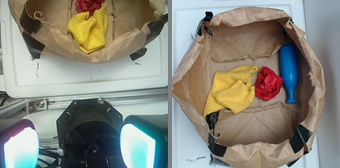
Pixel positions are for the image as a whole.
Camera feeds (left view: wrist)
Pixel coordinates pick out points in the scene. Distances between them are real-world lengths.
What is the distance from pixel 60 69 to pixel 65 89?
0.159 feet

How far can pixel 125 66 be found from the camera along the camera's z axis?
10.76 inches

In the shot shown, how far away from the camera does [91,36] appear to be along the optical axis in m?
0.26

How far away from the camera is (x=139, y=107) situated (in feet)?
0.93

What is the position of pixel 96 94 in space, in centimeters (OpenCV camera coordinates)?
(2.9, 2.5, 27.4)

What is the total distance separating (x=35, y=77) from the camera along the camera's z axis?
268mm

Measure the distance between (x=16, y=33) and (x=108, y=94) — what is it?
0.879ft

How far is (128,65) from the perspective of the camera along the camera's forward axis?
273 millimetres

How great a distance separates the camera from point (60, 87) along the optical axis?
26.7 cm

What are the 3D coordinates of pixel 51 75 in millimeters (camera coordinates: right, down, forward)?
(-77, -21, 268)

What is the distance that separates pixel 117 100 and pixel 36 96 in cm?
19.3

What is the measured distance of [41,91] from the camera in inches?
10.54

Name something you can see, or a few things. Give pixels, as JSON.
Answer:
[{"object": "aluminium rail", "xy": [60, 105]}, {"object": "black robot base mount", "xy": [89, 121]}]

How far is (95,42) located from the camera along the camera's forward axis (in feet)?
0.84

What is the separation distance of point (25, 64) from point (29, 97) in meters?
0.08
